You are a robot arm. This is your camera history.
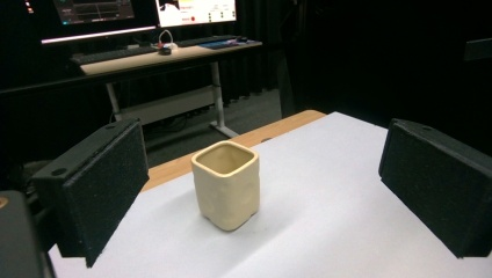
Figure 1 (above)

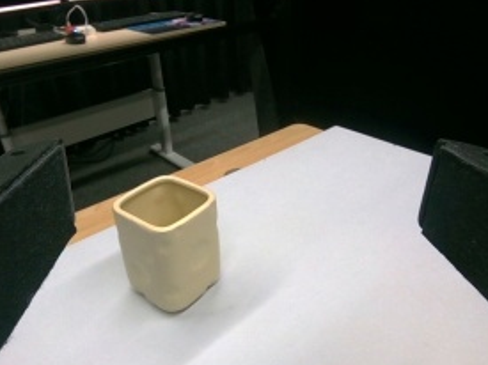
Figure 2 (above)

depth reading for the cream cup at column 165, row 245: 0.337 m
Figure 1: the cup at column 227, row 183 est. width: 0.095 m
